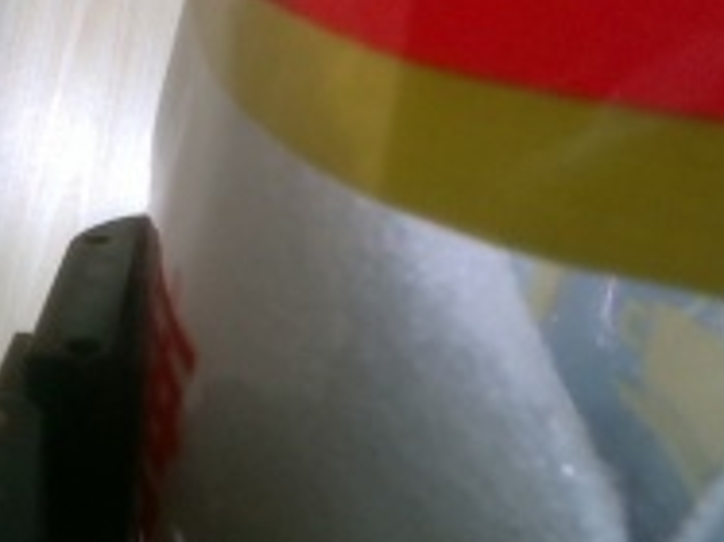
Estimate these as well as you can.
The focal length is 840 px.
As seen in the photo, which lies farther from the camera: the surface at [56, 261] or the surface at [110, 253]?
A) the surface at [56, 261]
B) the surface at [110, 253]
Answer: A
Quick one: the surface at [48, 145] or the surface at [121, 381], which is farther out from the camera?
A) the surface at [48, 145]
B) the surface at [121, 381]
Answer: A
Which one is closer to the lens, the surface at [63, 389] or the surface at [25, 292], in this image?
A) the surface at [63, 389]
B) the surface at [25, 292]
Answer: A
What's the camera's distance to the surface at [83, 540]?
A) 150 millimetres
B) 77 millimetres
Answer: B
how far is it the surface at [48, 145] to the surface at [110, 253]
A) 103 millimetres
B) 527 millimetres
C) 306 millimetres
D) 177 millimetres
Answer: D
